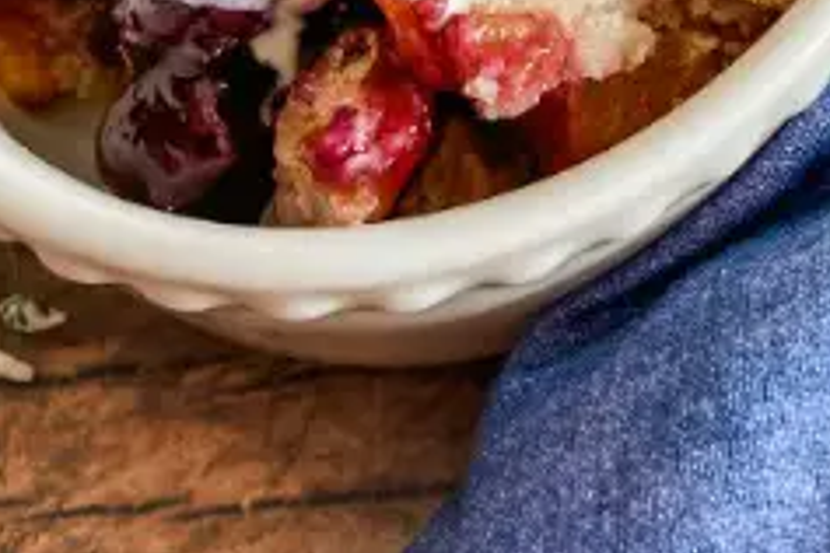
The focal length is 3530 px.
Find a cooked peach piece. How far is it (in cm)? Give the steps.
Position in the image: (348, 134)
Edge pixels: (316, 225), (383, 33)
Size in the image = √((383 - 316)² + (225 - 33)²) = 203 px
True size ≈ 2.2 cm
Depth = focal length × true size / size in the image = 3530 × 2.2 / 203 = 38.3 cm
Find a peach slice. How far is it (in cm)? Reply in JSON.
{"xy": [33, 29], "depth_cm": 40.5}
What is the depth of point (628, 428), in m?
0.377
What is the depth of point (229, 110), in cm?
38.2
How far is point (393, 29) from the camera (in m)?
0.379
